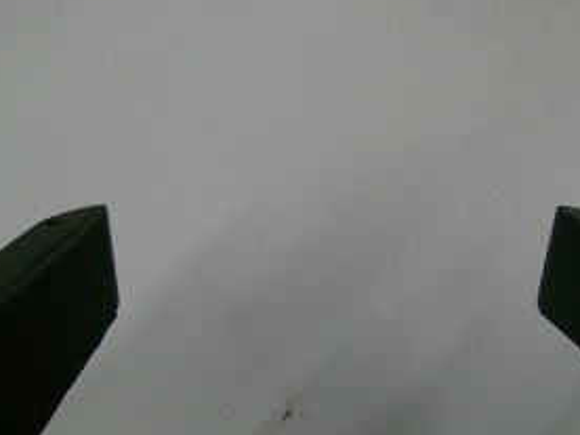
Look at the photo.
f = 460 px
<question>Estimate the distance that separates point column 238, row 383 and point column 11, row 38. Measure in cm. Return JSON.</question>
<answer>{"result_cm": 23.8}</answer>
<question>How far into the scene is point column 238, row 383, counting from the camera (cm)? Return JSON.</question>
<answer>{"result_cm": 14.7}</answer>
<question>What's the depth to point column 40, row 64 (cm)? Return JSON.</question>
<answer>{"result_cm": 24.4}</answer>
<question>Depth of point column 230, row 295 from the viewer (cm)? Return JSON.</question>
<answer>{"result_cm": 16.3}</answer>
